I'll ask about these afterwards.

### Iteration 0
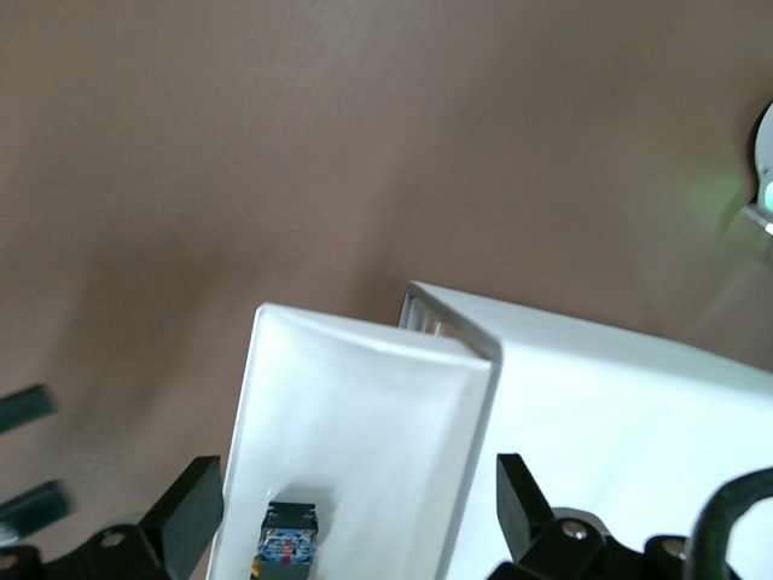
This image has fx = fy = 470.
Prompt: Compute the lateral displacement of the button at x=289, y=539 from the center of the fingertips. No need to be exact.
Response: 5 cm to the left

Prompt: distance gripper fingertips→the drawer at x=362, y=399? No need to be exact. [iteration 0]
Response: 15 cm


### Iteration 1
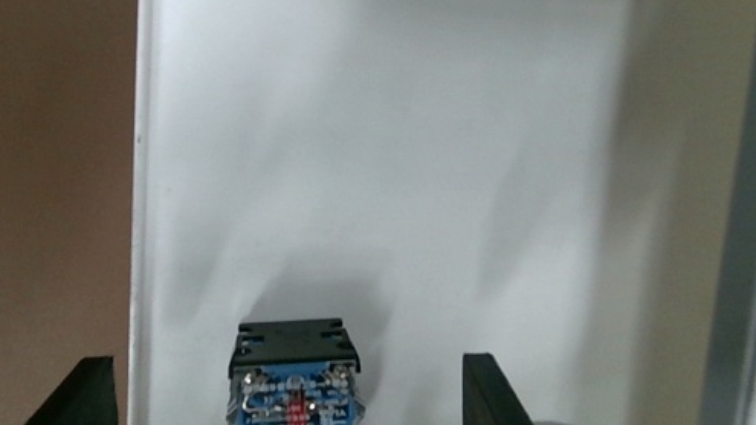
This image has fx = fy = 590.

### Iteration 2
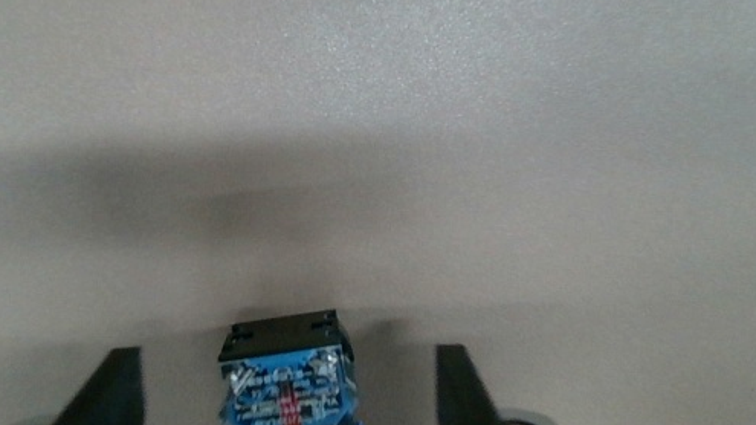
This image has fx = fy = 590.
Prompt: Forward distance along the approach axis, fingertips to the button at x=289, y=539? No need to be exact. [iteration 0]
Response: 12 cm

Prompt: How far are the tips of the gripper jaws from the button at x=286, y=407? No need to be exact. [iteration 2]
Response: 2 cm

